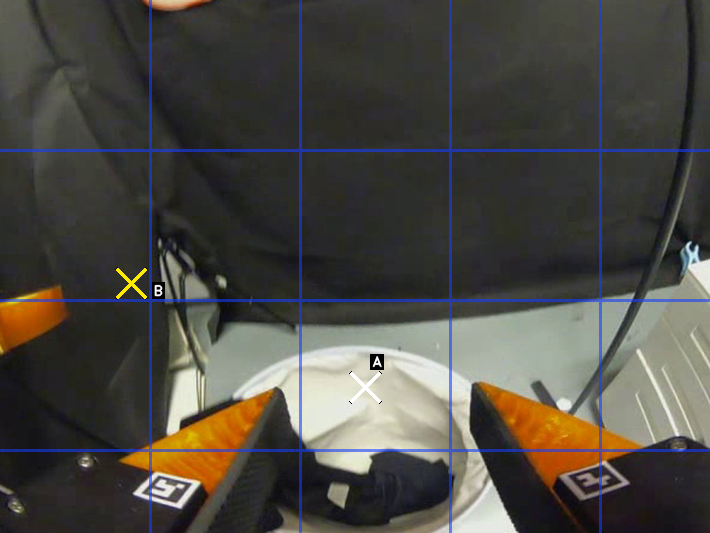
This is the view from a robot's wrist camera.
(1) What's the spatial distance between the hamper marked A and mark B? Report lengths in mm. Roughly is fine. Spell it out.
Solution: Seven hundred sixty-seven millimetres
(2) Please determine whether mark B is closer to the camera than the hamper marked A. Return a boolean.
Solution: False
